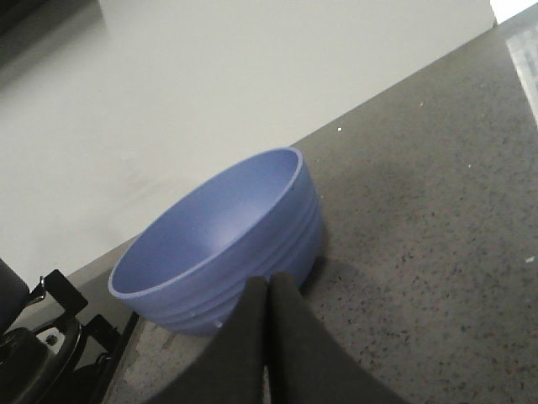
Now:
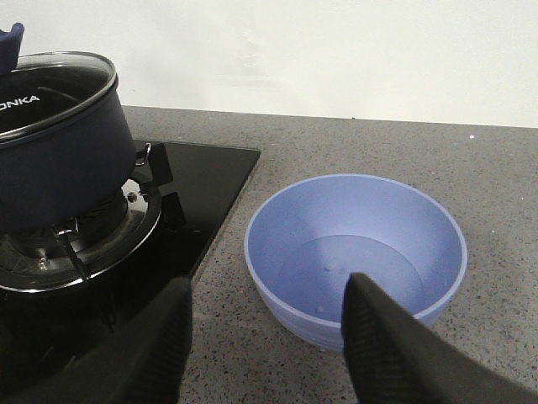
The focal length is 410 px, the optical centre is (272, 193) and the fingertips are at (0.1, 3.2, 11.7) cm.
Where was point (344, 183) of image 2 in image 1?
[205, 194]
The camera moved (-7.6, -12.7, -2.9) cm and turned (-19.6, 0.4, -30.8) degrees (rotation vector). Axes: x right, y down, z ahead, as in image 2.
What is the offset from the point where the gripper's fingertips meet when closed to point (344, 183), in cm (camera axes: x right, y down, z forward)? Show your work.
In image 1: (205, 194)
Lens distortion: small
With the camera's turn undone = (205, 194) rotated by (19.6, -0.4, 30.8) degrees = (246, 16)
Disparity in y = 16 - 183 = -167 px
Pixels from centre = 16 - 193 = -177 px
Depth = (focal length × move down - pixels from centre × move ahead) / disparity = (410 × (-12.7) - (-177) × (-2.9)) / (-167) = (-5207 - 513.3) / (-167) = -5720.3 / (-167) = 34.3 cm
Right of the camera = (x - centre x) × depth / focal length = (344 - 272) × 34.3 / 410 = 6.0 cm
Down from the camera = (y - centre y) × depth / focal length = (183 - 193) × 34.3 / 410 = -0.8 cm
From the fingertips = (right, down, depth) - fingertips = (6.0, -0.8, 34.3) - (0.1, 3.2, 11.7) = (5.9, -4.0, 22.6) cm
Is that point where the fingertips would close? no
